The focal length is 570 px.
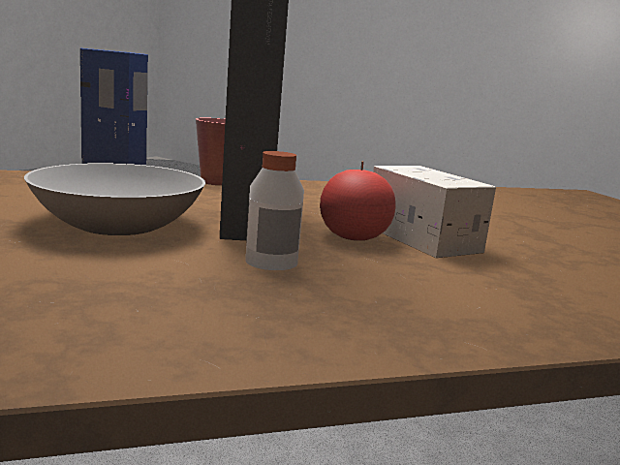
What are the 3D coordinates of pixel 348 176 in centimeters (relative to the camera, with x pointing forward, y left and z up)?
(60.3, -4.0, 5.9)

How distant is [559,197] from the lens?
3.386 ft

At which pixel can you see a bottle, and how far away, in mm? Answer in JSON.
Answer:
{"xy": [275, 214], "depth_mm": 498}

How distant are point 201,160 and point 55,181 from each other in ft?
0.874

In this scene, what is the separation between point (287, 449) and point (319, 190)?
73.2 cm

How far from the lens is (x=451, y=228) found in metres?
0.593

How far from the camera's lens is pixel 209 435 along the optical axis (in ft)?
1.040

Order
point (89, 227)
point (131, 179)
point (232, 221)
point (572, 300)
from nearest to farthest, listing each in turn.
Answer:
point (572, 300) → point (89, 227) → point (232, 221) → point (131, 179)

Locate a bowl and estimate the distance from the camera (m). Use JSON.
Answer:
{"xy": [114, 183], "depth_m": 0.665}

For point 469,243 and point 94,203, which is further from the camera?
point 469,243

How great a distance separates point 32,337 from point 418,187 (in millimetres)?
402

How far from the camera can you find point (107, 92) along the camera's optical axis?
778mm

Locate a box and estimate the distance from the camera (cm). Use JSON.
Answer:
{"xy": [438, 210], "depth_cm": 58.6}

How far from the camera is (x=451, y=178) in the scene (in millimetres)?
633

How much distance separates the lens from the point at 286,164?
49.7cm

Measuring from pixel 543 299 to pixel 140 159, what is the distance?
1.849 feet

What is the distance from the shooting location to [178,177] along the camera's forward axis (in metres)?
0.661

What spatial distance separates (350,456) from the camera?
133.2 cm

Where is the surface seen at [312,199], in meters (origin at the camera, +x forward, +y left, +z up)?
(0.822, -0.003, 0.048)

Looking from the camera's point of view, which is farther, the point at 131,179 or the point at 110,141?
the point at 110,141
